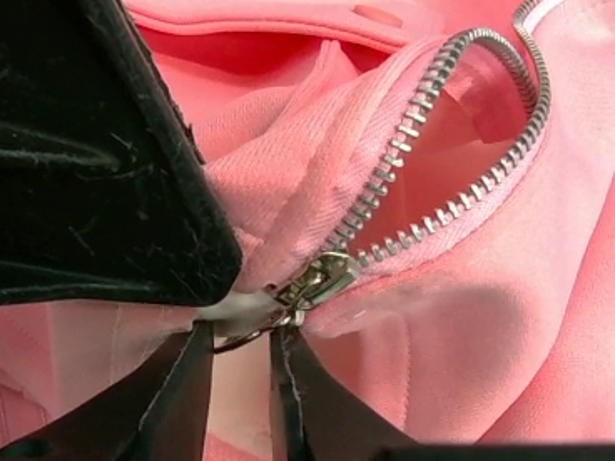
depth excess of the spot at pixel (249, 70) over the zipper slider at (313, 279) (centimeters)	8
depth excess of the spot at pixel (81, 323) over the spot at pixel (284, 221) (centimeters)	2
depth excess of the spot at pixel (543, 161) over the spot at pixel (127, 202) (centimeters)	5
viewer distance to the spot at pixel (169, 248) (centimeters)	11
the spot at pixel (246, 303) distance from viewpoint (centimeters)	13
